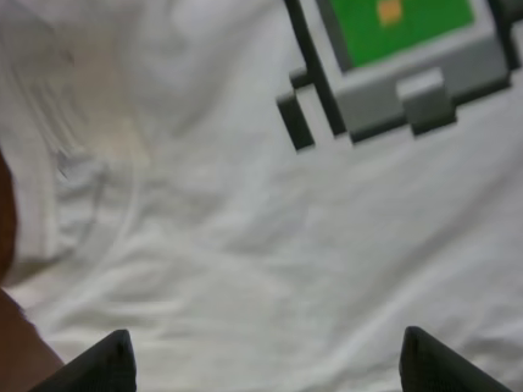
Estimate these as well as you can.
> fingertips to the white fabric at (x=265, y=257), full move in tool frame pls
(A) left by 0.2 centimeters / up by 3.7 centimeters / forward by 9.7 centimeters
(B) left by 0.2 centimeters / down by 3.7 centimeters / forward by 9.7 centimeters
(B) left by 0.2 centimeters / down by 3.7 centimeters / forward by 9.7 centimeters
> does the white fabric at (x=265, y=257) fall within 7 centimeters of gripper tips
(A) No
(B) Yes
(A) No
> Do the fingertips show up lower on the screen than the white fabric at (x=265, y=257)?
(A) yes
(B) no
(A) yes
